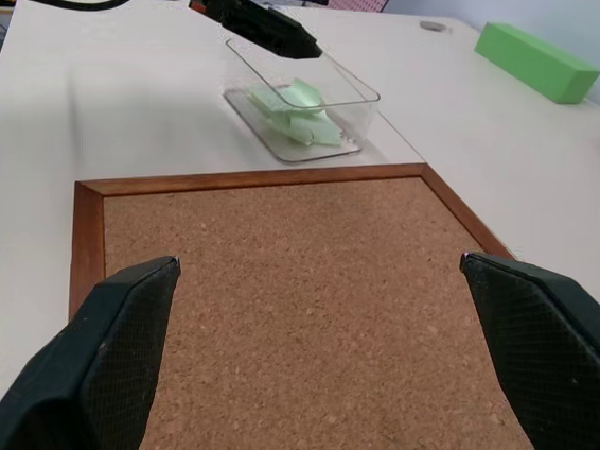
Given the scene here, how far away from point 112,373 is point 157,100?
38.2cm

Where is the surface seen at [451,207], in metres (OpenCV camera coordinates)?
(0.122, -0.014, 0.341)

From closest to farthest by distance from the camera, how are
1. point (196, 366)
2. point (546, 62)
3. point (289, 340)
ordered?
point (196, 366), point (289, 340), point (546, 62)

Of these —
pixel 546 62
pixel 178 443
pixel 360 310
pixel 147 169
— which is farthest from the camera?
pixel 546 62

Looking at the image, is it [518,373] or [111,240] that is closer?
[518,373]

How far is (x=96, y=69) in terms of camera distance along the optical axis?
0.423m

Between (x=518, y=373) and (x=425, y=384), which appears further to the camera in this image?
(x=425, y=384)

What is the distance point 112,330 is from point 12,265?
21.3 centimetres

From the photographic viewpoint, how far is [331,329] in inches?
9.03

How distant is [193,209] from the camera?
0.920 ft

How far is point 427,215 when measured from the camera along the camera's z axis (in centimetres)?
32.9

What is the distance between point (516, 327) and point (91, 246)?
23.2cm

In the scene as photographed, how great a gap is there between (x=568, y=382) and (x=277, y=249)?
0.685 feet

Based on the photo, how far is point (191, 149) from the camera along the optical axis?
1.142 feet

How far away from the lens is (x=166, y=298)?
0.093 m

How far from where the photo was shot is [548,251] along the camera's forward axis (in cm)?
34.1

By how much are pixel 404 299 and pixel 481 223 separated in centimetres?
11.9

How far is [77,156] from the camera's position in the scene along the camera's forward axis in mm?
312

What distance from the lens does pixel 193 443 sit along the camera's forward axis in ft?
0.562

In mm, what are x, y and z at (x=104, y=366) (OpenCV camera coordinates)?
(-29, 21, 60)

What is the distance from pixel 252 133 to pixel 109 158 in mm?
130

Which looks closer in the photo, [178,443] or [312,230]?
[178,443]

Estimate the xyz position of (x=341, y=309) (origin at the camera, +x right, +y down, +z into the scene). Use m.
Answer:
(0.024, 0.049, 0.242)
